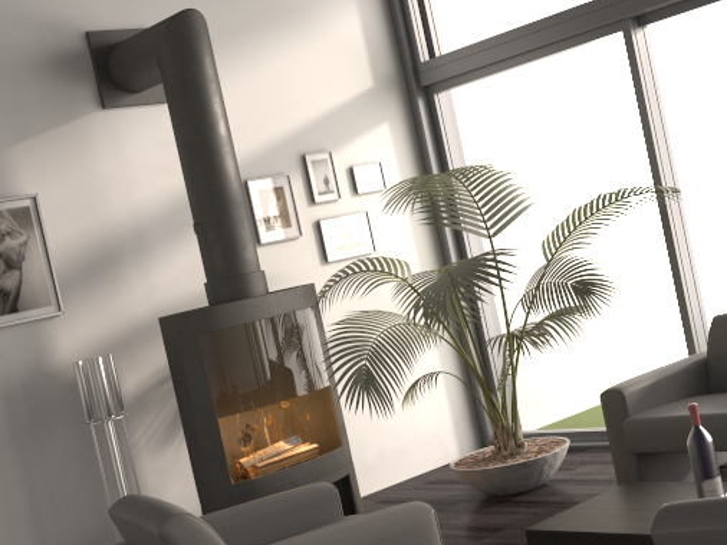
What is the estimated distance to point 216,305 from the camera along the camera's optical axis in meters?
5.90

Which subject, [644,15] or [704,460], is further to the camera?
[644,15]

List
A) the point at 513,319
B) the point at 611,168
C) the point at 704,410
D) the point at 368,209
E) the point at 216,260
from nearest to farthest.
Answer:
1. the point at 704,410
2. the point at 216,260
3. the point at 368,209
4. the point at 513,319
5. the point at 611,168

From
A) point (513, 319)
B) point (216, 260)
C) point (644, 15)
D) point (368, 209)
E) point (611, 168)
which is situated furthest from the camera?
point (611, 168)

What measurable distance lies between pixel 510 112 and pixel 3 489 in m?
4.04

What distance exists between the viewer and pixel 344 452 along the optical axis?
6.25 metres

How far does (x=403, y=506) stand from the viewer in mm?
3970

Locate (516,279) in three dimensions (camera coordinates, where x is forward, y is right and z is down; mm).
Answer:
(8074, 977, 46)

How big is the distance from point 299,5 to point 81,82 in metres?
1.48

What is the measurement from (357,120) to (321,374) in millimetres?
1847

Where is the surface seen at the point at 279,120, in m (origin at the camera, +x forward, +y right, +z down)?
(7.06, -0.46, -0.84)

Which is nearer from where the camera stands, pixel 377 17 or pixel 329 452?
pixel 329 452

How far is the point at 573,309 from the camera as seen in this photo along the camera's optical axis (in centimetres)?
618

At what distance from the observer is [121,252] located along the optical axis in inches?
250

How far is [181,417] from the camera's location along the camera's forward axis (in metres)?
5.92

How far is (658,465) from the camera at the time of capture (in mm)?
5476

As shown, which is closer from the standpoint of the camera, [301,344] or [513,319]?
[301,344]

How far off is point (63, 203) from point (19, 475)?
4.25ft

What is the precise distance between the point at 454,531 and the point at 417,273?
66.3 inches

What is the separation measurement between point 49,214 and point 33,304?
44 cm

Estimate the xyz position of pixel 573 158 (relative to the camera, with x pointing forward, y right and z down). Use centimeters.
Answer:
(856, 143, -77)

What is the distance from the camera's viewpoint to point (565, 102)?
857 cm

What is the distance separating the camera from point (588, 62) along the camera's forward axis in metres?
8.77
